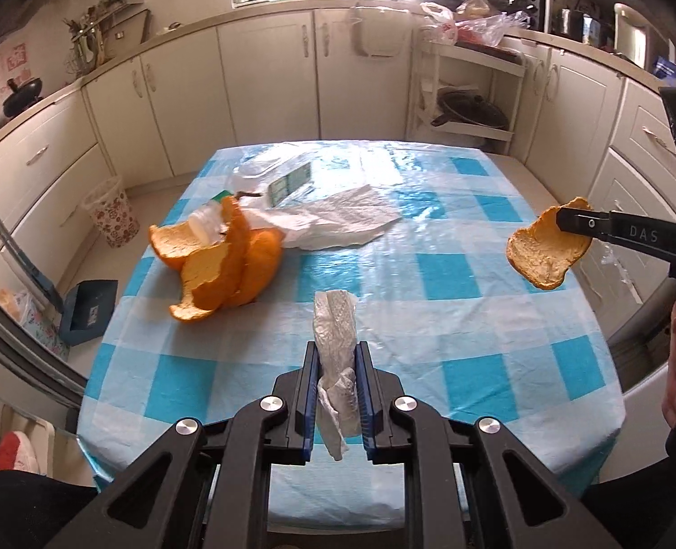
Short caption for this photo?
Clearing peels in a kitchen
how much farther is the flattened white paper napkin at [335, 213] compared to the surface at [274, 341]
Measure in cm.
around 9.5 cm
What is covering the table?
a checked tablecloth
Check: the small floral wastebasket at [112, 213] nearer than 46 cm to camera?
no
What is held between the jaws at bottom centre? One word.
tissue
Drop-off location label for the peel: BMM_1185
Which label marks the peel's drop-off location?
BMM_1185
